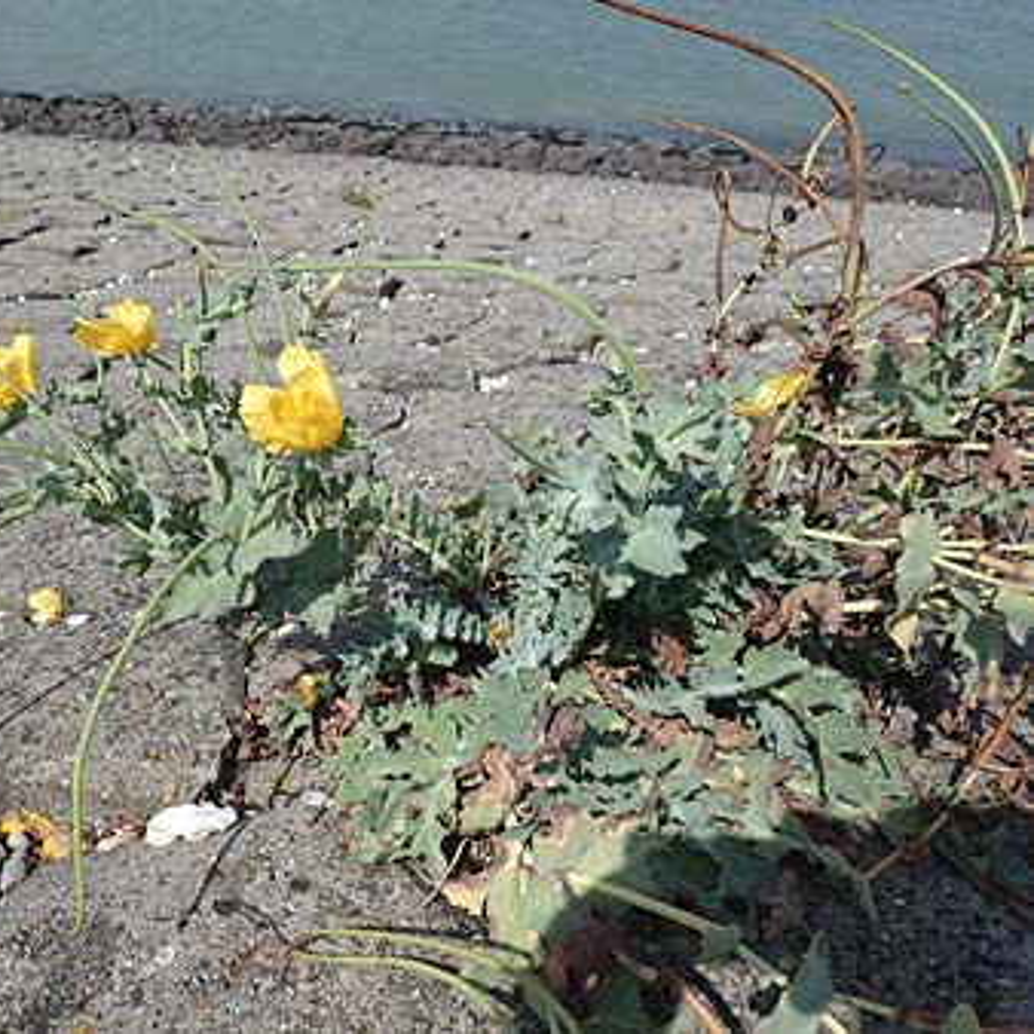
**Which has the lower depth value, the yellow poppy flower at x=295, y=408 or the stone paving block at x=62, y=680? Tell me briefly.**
Should be the yellow poppy flower.

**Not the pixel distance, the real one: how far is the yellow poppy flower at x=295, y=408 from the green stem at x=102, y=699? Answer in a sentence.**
It's about 0.21 m.

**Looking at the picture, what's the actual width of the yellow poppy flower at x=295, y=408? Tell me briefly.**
0.06 m, roughly.

